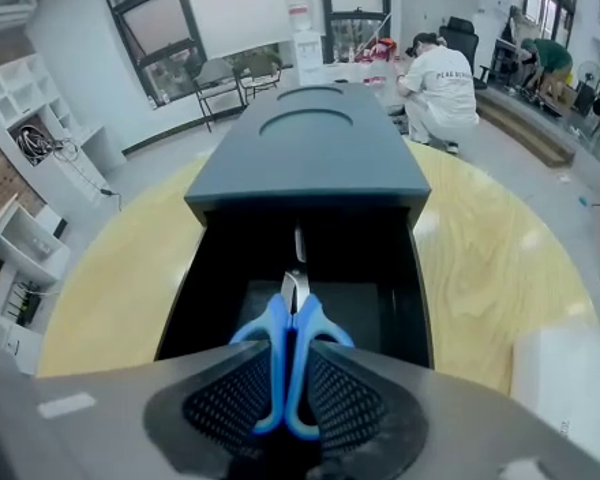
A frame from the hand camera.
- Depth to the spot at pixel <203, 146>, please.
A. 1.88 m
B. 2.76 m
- A.
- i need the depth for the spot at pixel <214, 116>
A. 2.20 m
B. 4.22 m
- A.
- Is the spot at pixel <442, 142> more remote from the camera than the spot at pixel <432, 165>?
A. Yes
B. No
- A.
